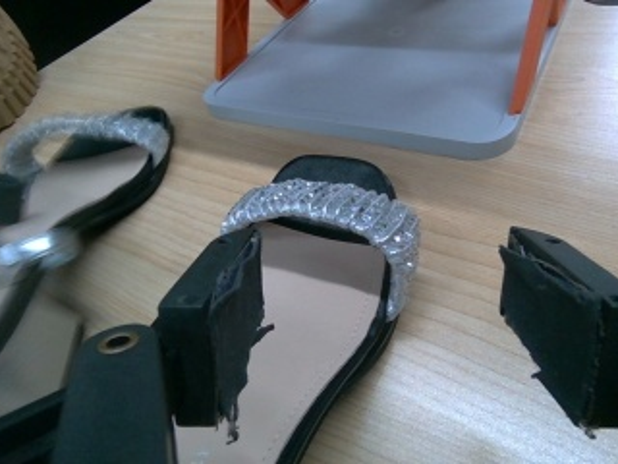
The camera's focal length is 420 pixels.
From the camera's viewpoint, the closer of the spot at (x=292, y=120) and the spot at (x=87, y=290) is the spot at (x=87, y=290).
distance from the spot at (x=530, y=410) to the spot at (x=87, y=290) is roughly 233 mm
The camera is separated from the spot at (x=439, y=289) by 188 mm.
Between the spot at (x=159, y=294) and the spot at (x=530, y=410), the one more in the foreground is the spot at (x=530, y=410).
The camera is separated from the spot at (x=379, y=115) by 268 mm.
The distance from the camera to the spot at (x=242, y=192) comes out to 270 mm.
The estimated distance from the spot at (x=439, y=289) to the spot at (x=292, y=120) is 164 mm.
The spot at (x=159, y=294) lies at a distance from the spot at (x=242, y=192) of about 80 mm.
